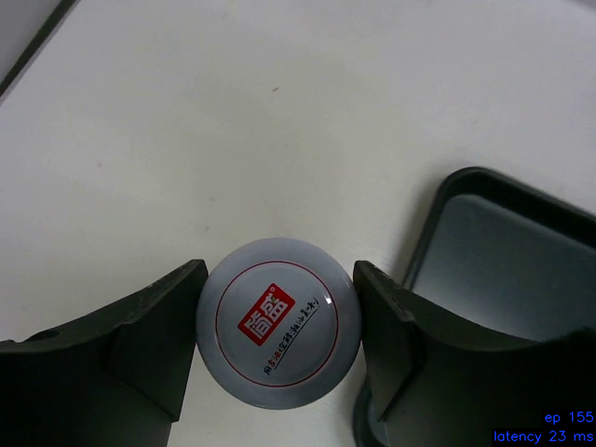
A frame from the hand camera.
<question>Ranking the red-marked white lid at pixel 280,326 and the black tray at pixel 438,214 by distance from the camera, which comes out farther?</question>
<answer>black tray</answer>
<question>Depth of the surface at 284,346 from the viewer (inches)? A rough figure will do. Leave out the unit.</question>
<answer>5</answer>
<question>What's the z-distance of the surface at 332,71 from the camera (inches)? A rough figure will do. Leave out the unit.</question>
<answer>13</answer>
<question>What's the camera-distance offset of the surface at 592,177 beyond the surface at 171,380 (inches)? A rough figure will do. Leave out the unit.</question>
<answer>8</answer>
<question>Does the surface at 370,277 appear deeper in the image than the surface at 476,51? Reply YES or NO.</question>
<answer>NO</answer>
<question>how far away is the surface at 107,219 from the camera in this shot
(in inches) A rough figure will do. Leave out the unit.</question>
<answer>11</answer>
